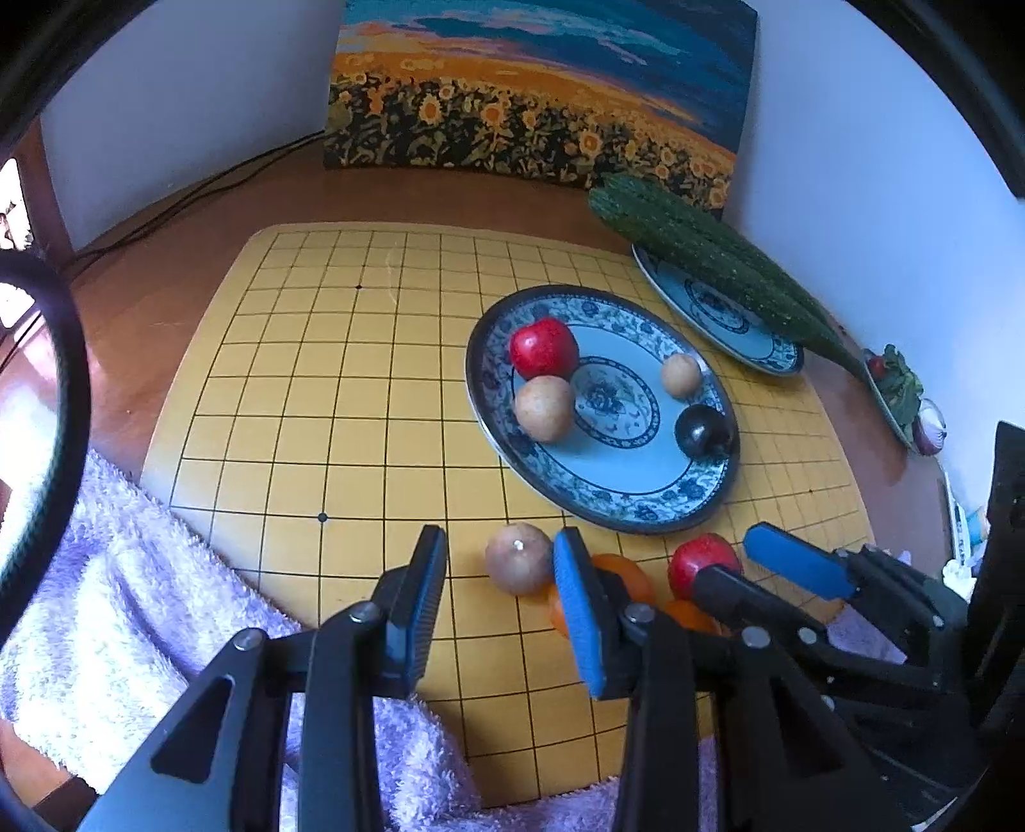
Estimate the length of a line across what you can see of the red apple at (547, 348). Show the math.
Physical size ≈ 3.0 cm
Endpoints: (509, 348), (578, 349)
Size in the image = sqrt((578 - 509)^2 + (349 - 348)^2) = 69 px
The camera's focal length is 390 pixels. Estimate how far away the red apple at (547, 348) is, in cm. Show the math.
Distance from the camera = focal length * physical size / size in the image = 390 * 3.0 / 69 = 17.0 cm
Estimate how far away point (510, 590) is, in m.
0.127
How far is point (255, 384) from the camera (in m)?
0.157
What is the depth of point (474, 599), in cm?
13.1
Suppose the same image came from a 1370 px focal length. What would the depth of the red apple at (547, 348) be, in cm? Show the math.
Distance from the camera = focal length * physical size / size in the image = 1370 * 3.0 / 69 = 59.6 cm
